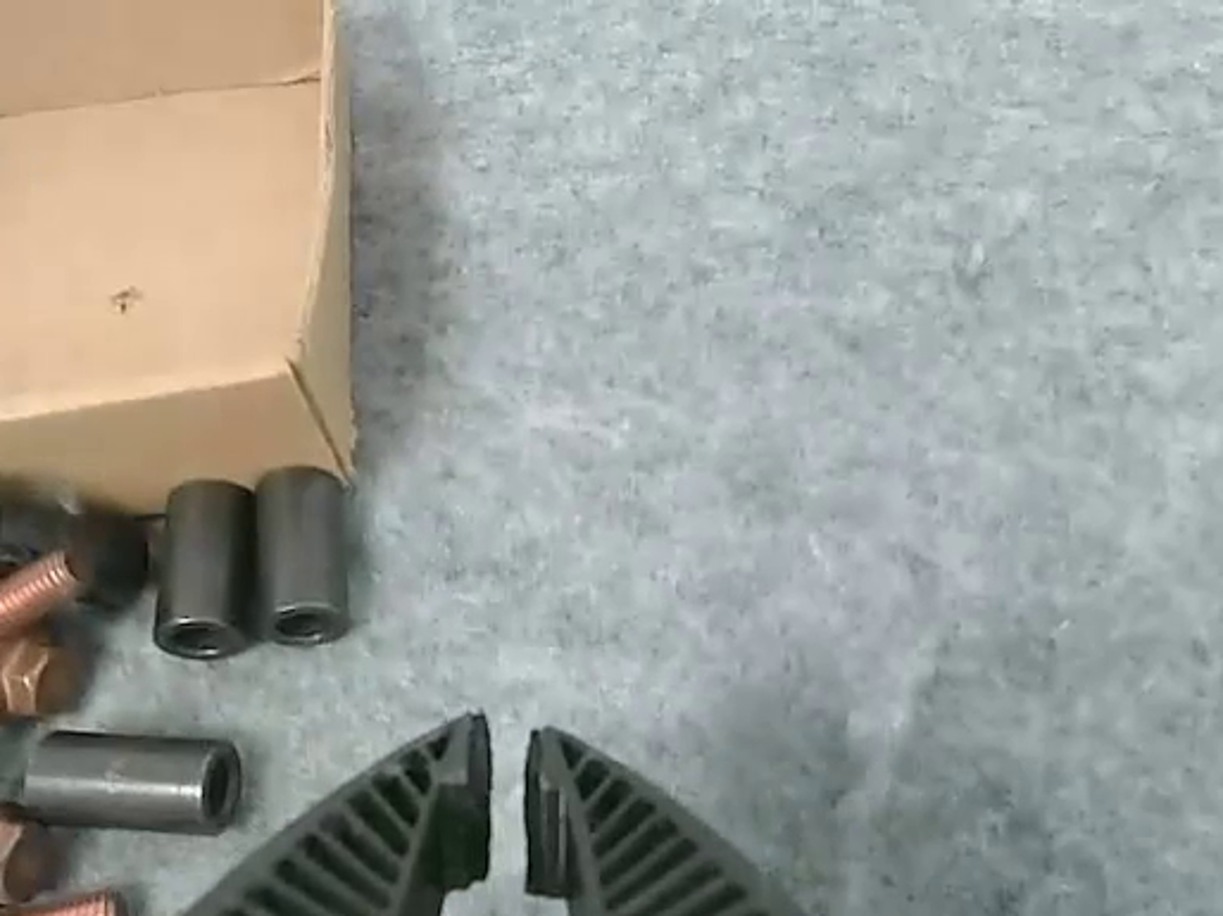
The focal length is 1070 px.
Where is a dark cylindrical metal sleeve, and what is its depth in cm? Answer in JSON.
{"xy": [89, 779], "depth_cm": 20.2}
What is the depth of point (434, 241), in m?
0.289
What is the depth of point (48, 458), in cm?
21.4
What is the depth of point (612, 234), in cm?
29.0
